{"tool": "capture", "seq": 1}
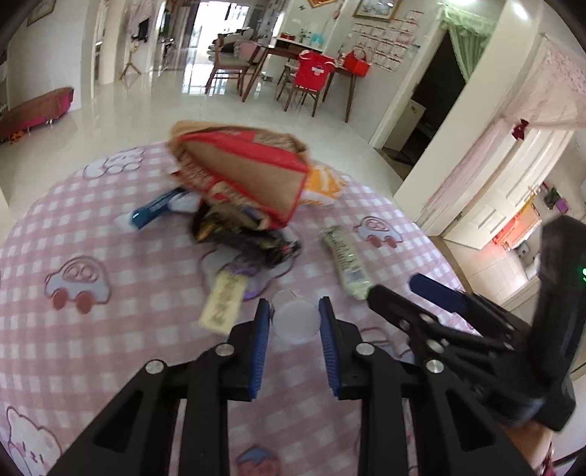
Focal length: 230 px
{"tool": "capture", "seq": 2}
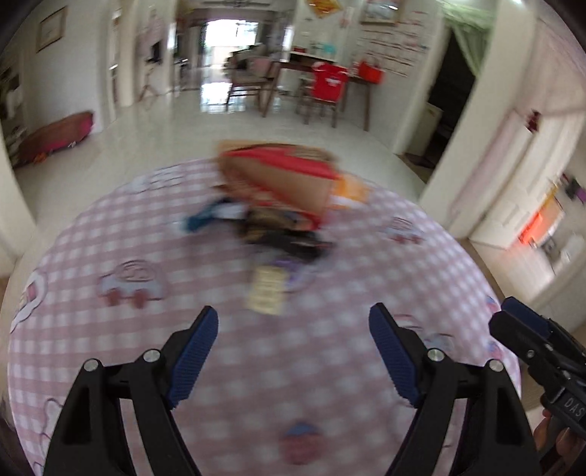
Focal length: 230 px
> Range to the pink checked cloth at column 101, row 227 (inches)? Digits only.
7.3
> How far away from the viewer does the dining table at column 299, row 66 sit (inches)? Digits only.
84.5
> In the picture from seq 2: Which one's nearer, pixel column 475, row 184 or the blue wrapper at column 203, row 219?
blue wrapper at column 203, row 219
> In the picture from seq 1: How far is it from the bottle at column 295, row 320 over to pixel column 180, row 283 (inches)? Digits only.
3.4
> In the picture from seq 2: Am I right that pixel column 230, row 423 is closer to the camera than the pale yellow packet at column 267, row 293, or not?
Yes.
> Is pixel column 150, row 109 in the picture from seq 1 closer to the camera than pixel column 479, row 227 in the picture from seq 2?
No.
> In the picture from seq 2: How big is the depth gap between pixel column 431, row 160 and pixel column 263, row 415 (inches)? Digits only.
97.7
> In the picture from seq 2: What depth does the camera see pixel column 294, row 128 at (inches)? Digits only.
92.0
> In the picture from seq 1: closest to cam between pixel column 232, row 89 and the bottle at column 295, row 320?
bottle at column 295, row 320
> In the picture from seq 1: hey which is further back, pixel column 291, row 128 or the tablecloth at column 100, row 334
pixel column 291, row 128
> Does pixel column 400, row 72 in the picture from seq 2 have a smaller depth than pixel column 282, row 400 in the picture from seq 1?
No.
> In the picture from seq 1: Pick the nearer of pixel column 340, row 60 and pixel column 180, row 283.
pixel column 180, row 283
